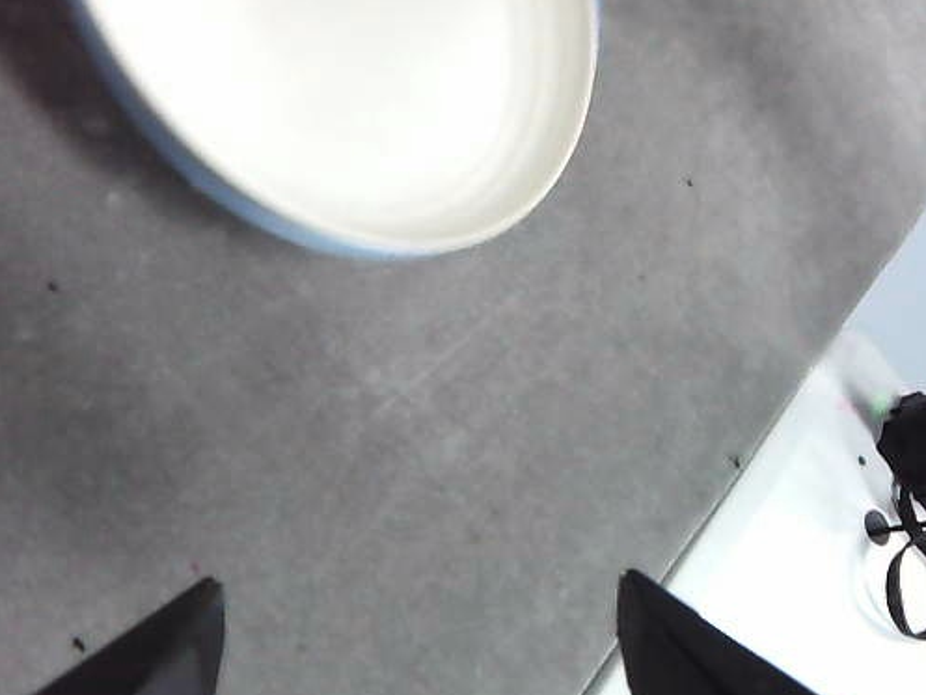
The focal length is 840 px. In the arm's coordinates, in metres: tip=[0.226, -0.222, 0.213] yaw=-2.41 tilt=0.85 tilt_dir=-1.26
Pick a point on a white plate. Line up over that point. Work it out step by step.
White plate: at (356, 79)
Spot straight below the gripper: (189, 691)
Gap right in the picture: about 0.037 m
Gap up in the picture: about 0.239 m
Picture right, in the arm's axes = (cos(yaw), sin(yaw)) = (cos(-2.41), sin(-2.41)) = (-0.744, -0.668)
Picture up, in the arm's axes = (-sin(yaw), cos(yaw)) = (0.668, -0.744)
Move = gap right * picture right + gap up * picture up = 0.037 * (-0.744, -0.668) + 0.239 * (0.668, -0.744) = (0.132, -0.203) m
New position = tip + move = (0.226, -0.222) + (0.132, -0.203) = (0.358, -0.425) m
Length of the move = sqrt(0.132^2 + (-0.203)^2) = 0.242 m
Lined up to begin with (within 0.02 m)? 0.242 >= 0.02, so no
